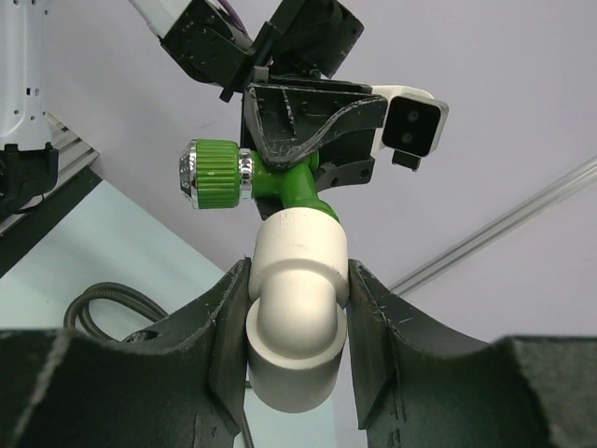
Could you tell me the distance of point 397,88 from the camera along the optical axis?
0.28 metres

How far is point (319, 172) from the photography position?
0.25m

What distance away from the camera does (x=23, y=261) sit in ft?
1.64

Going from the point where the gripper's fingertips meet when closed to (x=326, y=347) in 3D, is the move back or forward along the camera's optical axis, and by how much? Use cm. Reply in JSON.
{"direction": "back", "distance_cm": 3.2}

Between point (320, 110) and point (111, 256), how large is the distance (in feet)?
1.72

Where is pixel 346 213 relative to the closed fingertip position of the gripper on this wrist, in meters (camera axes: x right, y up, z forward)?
(0.102, 0.046, 0.689)

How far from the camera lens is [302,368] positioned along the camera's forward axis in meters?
0.11

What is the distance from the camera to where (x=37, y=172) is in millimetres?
438

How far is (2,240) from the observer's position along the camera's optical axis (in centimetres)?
49.5

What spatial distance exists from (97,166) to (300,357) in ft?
2.63

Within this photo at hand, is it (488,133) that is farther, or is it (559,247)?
(559,247)

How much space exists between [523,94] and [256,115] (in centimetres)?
69.8

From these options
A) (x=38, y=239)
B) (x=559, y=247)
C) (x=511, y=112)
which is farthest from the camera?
(x=559, y=247)

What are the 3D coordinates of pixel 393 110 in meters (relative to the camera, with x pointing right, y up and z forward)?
(0.072, 0.092, 0.289)

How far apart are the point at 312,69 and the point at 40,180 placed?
0.37 m

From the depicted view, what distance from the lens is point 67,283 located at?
530 millimetres

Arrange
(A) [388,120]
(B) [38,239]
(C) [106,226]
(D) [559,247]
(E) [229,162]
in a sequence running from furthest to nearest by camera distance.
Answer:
(D) [559,247]
(C) [106,226]
(B) [38,239]
(A) [388,120]
(E) [229,162]

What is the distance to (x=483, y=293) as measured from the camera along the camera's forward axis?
0.89 m

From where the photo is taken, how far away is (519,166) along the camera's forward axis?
784 mm

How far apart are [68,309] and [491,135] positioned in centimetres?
81.1

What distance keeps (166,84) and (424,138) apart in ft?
1.86

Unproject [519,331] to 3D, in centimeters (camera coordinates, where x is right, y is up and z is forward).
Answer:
(54.8, -26.7, 91.4)

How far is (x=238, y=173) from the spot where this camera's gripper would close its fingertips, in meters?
0.07

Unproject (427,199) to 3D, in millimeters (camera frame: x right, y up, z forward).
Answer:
(282, 61, 823)

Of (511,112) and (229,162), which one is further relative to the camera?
(511,112)

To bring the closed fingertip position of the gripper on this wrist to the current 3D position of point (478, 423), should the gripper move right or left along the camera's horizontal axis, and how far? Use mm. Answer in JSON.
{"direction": "right", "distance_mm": 22}

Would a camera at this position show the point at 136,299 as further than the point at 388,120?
Yes
